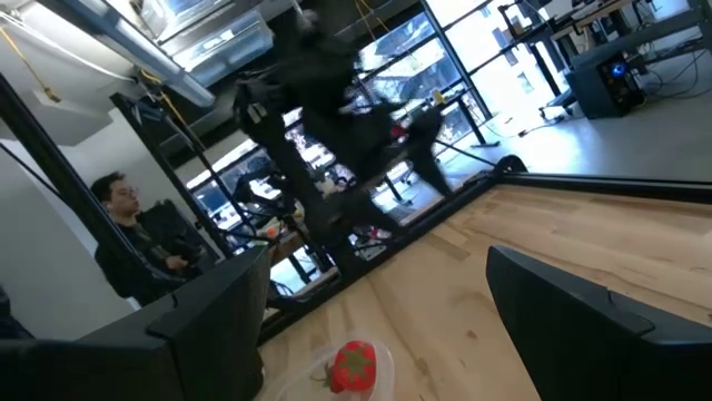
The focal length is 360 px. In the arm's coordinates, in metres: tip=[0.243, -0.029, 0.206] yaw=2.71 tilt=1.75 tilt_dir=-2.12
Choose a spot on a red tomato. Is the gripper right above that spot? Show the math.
Red tomato: at (354, 363)
Going straight down, the gripper lands: below the image
Error right in the image ≈ -0.120 m
Error up in the image ≈ 0.271 m
Image right, in the arm's axes = (cos(yaw), sin(yaw)) = (cos(2.71), sin(2.71)) = (-0.908, 0.418)
Image up, in the arm's axes = (-sin(yaw), cos(yaw)) = (-0.418, -0.908)
Move = error right * image right + error up * image up = -0.120 * (-0.908, 0.418) + 0.271 * (-0.418, -0.908) = (-0.004, -0.296) m
Target = tip + move = (0.243, -0.029) + (-0.004, -0.296) = (0.239, -0.325) m
Length of the move = sqrt((-0.004)^2 + (-0.296)^2) = 0.296 m
Lined up (within 0.02 m)? 0.296 >= 0.02, so no
